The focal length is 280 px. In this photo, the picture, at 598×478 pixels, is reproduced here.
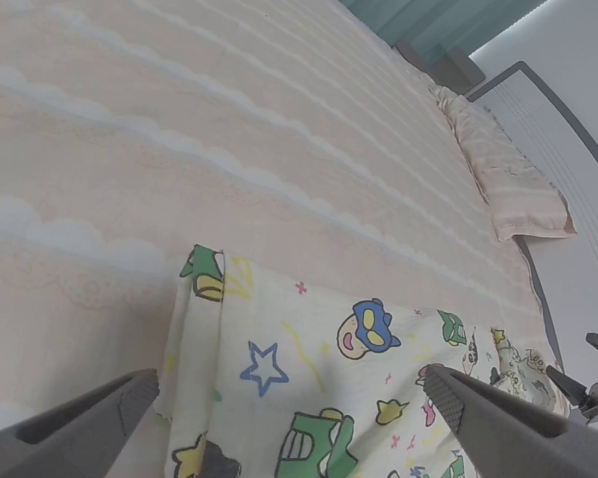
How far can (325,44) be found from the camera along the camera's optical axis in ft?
1.406

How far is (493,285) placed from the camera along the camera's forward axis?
445 millimetres

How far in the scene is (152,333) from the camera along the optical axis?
0.106 m

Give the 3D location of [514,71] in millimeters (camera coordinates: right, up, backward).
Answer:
(1066, 816, -1056)

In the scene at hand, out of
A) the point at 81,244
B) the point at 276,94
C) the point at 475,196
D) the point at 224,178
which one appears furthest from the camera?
the point at 475,196

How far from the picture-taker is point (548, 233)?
74.2 cm

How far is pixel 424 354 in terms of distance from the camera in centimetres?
20.2

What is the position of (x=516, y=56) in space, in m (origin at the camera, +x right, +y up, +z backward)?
(1.122, 0.926, -1.066)

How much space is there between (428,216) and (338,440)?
0.986ft

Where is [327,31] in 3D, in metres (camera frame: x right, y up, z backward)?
(0.061, 0.422, -0.494)

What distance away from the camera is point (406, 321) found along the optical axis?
20.7 centimetres

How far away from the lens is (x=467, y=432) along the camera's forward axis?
0.209 ft

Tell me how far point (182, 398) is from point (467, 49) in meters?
1.971

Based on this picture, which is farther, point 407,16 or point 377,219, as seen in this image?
point 407,16

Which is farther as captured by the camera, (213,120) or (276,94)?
(276,94)

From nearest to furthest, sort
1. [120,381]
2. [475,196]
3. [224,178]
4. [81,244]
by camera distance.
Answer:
[120,381]
[81,244]
[224,178]
[475,196]

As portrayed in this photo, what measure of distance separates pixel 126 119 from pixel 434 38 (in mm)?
1821

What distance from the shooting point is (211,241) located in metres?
0.142

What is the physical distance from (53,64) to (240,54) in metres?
0.169

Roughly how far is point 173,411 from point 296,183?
6.41 inches

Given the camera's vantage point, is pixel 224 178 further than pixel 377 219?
No

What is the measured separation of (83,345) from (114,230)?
51 millimetres

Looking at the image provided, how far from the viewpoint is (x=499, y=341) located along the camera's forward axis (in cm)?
33.4
